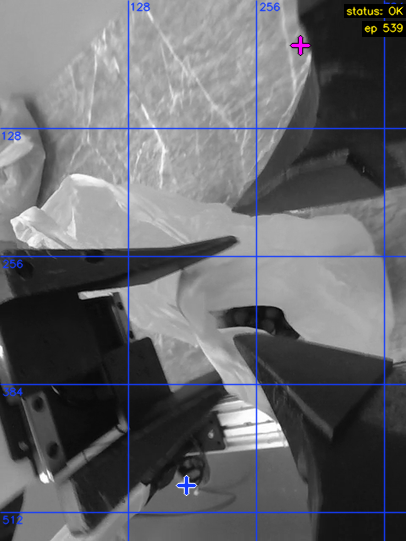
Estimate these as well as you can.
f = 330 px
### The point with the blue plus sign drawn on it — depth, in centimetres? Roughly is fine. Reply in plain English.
That's 64 centimeters.

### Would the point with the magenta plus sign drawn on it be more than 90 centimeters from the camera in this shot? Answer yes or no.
no

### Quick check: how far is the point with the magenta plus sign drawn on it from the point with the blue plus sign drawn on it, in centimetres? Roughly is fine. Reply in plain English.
Just about 78 centimeters.

